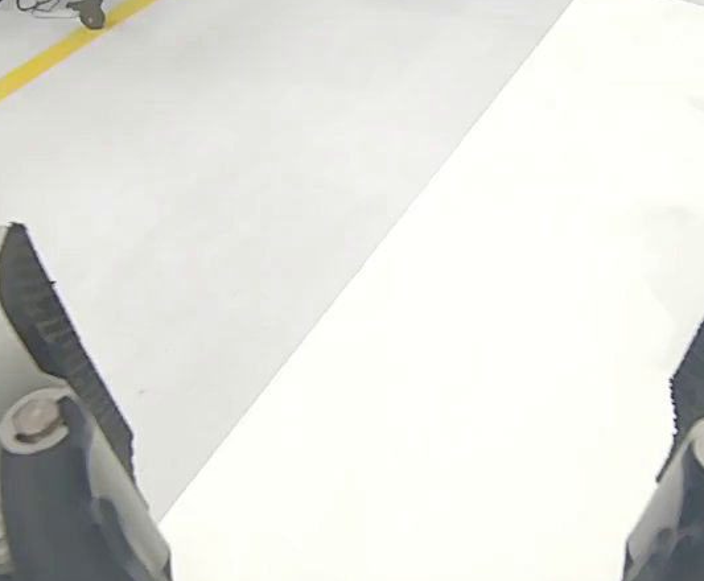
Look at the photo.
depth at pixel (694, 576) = 0.071 m
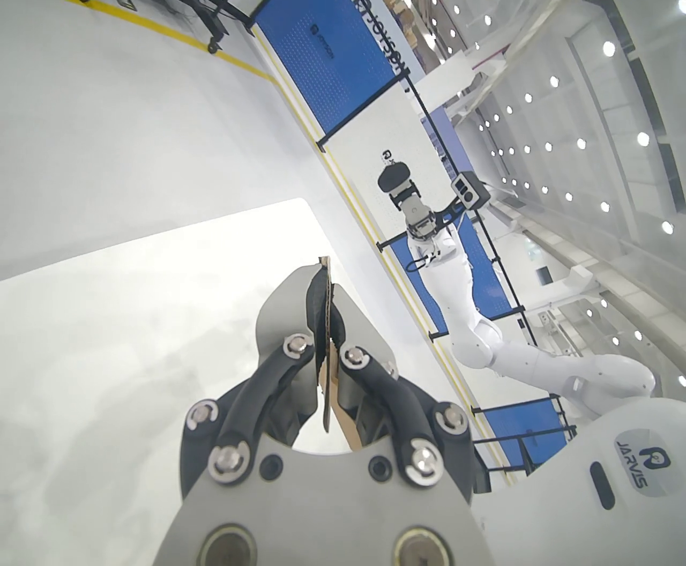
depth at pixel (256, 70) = 2.485 m
